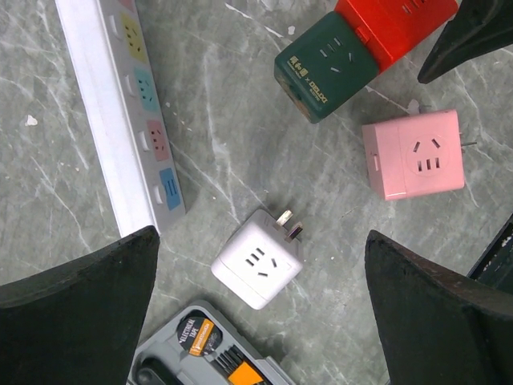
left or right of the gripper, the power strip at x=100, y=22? left
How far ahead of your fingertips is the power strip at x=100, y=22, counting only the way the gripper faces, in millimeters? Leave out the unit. 156
